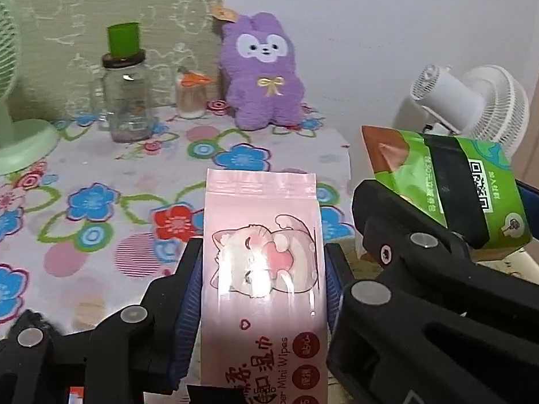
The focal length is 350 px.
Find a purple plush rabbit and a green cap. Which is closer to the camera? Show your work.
Purple plush rabbit: pixel (265, 92), depth ≈ 57.4 cm
Green cap: pixel (122, 36), depth ≈ 47.3 cm
Comparison: 47.3 < 57.4
Answer: green cap
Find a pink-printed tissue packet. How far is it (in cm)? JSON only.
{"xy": [262, 297], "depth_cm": 10.3}
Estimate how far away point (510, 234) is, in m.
0.11
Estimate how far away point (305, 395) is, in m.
0.09
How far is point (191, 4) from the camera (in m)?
0.60
